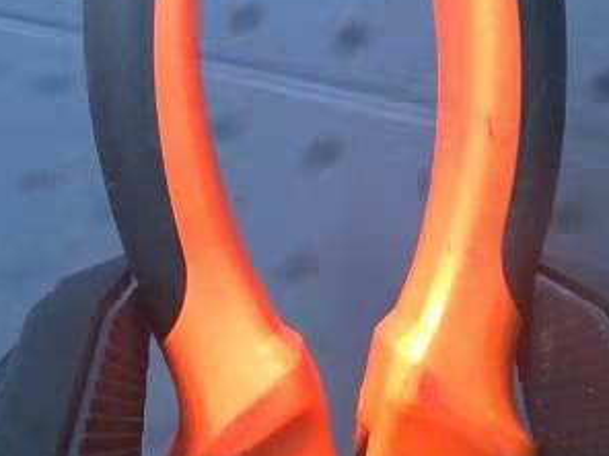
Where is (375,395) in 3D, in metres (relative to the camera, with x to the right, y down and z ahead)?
(0.007, 0.017, 0.085)

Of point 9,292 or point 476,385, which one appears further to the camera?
point 9,292

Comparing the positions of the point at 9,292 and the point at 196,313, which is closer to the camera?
the point at 196,313

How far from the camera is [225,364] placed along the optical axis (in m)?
0.082

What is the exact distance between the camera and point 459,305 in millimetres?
83

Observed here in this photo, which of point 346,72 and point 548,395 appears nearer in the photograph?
point 548,395

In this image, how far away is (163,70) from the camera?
77mm

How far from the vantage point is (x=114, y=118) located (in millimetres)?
78

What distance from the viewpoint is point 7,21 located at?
0.653 feet

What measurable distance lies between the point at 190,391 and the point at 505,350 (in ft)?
0.106

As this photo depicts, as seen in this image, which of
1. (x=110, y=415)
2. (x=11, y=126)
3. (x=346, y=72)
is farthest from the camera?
(x=11, y=126)

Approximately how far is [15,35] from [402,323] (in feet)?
0.495

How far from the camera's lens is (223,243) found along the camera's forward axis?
0.082 m

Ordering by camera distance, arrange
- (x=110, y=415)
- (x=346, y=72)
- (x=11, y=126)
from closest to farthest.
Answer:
1. (x=110, y=415)
2. (x=346, y=72)
3. (x=11, y=126)

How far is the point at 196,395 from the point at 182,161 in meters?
0.024

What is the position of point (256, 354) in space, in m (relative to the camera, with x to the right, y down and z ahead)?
(-0.005, 0.013, 0.082)

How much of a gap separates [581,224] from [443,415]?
0.075 metres

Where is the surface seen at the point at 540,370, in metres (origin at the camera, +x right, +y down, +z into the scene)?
(0.026, 0.016, 0.093)

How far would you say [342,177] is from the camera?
164mm

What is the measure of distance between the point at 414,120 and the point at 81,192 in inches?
3.26

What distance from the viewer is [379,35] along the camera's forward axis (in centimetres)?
15.9

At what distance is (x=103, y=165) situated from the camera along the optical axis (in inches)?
3.23

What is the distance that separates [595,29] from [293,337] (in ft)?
0.295
